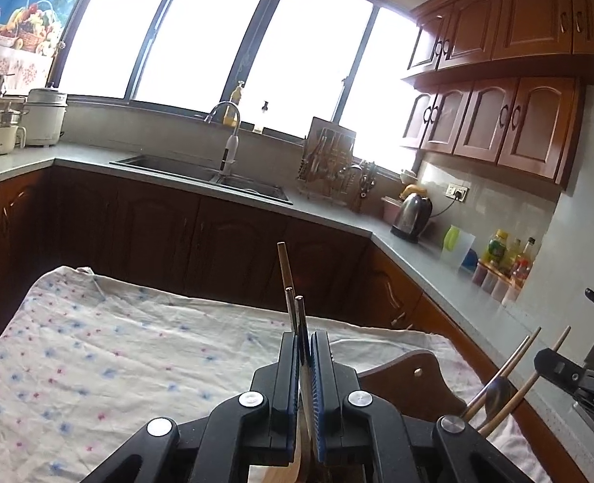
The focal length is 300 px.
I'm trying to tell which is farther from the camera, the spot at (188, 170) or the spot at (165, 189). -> spot at (188, 170)
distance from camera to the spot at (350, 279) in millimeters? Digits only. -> 1375
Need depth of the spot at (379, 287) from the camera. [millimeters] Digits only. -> 1167
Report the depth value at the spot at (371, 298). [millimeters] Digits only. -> 1206
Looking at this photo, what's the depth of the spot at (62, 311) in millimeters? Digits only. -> 334
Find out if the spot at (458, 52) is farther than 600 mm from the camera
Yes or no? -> Yes.
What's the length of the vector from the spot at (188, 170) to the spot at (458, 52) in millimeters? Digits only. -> 1563
